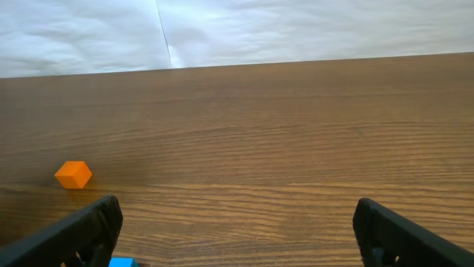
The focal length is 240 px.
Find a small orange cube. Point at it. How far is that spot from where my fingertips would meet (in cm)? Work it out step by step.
Where the fingertips would meet: at (236, 210), depth ≈ 9.9 cm
Small orange cube: at (72, 175), depth ≈ 30.7 cm
Ahead = object depth - fingertip depth = 30.7 - 9.9 = 20.8 cm
Right of the fingertips ≈ -20.8 cm
Down from the fingertips ≈ 2.0 cm
Total distance = √(ahead² + right² + down²) = √(20.8² + (-20.8)² + 2.0²) = 29.5 cm
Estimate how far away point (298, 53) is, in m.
0.58
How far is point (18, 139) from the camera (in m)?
0.43
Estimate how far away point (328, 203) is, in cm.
26.9
